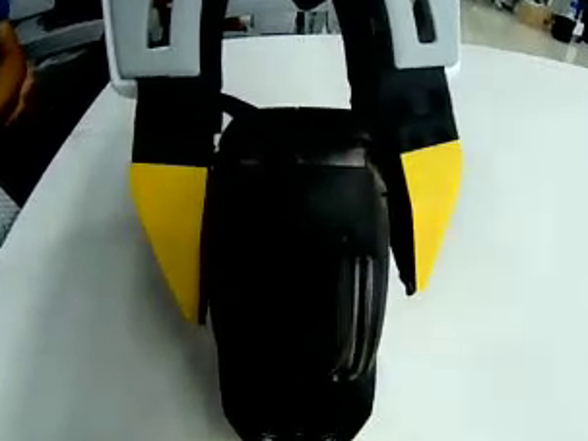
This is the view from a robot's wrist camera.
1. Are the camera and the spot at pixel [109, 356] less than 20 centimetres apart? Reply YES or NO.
YES
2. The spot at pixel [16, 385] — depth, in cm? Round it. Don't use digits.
thirteen centimetres
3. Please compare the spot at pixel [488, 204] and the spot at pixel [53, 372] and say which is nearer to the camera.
the spot at pixel [53, 372]
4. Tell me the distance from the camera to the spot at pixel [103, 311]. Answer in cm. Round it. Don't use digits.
sixteen centimetres
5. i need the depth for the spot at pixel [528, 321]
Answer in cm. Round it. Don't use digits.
sixteen centimetres
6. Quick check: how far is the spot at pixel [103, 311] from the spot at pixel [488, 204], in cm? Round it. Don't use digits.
twenty-one centimetres
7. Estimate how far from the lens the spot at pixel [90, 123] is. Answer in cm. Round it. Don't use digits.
twenty-nine centimetres
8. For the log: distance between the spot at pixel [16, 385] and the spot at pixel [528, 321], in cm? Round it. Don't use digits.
twenty-two centimetres
